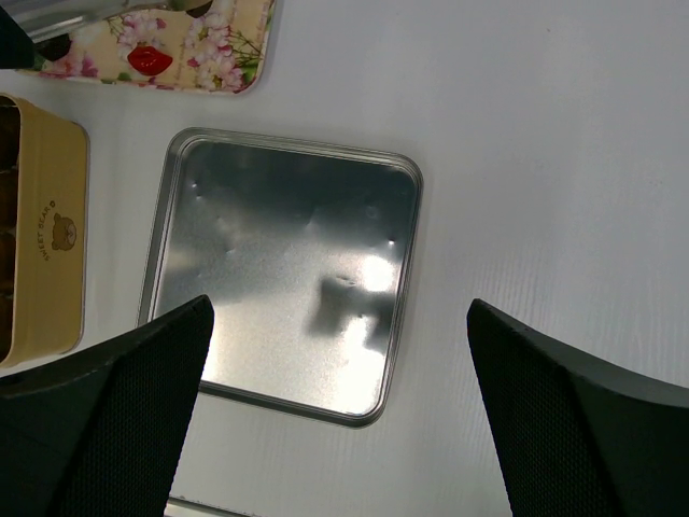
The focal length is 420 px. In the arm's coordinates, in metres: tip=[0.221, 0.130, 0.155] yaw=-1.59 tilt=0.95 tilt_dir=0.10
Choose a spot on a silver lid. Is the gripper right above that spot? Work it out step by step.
Silver lid: pixel (280, 269)
Going straight down, the gripper lands at: (376, 298)
Offset right in the image ≈ -0.068 m
Offset up in the image ≈ 0.020 m
Image right, in the arm's axes = (cos(yaw), sin(yaw)) = (cos(-1.59), sin(-1.59)) = (-0.019, -1.000)
Image up, in the arm's axes = (-sin(yaw), cos(yaw)) = (1.000, -0.019)
Move = offset right × image right + offset up × image up = -0.068 × (-0.019, -1.000) + 0.020 × (1.000, -0.019) = (0.021, 0.068) m
New position = tip + move = (0.221, 0.130) + (0.021, 0.068) = (0.242, 0.198) m
Distance to move = √(0.021² + 0.068²) = 0.071 m
Lined up (within 0.02 m)? 0.071 ≥ 0.02, so no
